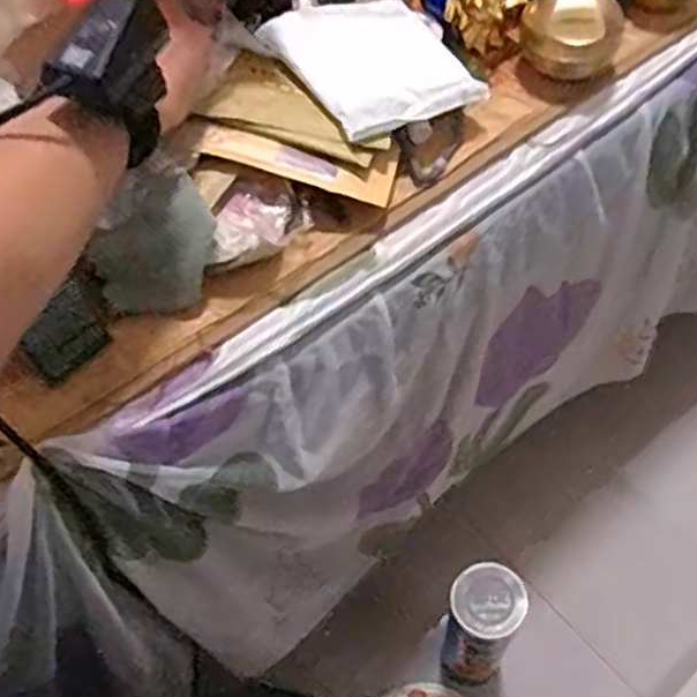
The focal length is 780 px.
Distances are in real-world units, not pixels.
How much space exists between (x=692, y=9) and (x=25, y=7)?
504mm

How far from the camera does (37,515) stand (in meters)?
0.433

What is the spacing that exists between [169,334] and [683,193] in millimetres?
476

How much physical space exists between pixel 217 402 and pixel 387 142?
0.675 ft

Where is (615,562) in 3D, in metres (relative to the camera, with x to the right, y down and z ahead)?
(0.335, 0.269, 0.931)

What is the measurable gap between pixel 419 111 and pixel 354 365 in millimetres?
179

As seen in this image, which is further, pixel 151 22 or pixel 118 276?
pixel 118 276

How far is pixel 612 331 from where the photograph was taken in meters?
0.770

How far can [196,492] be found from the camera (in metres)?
0.487

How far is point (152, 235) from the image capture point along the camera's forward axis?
485mm

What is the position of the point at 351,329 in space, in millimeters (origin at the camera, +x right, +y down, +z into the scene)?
(3, -11, 516)

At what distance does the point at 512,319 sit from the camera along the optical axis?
0.641 meters

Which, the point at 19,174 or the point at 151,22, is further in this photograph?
the point at 151,22

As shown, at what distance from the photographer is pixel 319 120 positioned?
0.531 meters

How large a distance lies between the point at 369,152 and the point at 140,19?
17.6 centimetres

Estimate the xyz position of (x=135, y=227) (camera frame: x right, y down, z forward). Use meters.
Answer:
(-0.124, -0.070, 0.483)

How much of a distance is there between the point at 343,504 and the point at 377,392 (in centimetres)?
12.8

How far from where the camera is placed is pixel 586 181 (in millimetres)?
584

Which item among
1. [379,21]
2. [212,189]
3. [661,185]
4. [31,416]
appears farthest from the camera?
[661,185]

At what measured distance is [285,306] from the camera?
501 mm

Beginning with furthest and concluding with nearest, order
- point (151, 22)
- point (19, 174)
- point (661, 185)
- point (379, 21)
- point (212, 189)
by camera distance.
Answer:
point (661, 185) → point (379, 21) → point (212, 189) → point (151, 22) → point (19, 174)

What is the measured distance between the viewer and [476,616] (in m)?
0.662

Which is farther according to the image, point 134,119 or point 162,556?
point 162,556
